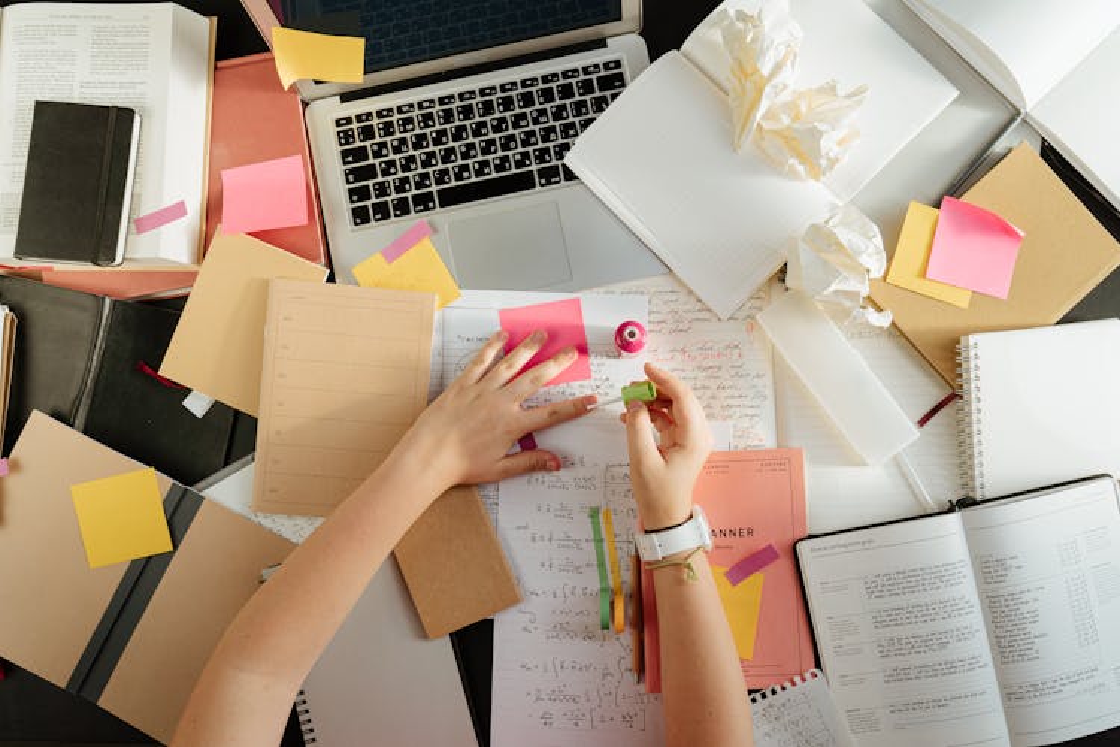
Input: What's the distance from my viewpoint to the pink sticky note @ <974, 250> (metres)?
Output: 0.903 metres, roughly.
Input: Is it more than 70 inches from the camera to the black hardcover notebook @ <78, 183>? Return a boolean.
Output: false
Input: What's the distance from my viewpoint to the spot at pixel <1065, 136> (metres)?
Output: 0.905 metres from the camera.
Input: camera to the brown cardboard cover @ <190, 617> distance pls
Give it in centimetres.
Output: I'd say 92.8 centimetres.
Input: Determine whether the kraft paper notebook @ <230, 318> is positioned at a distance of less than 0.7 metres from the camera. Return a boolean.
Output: false
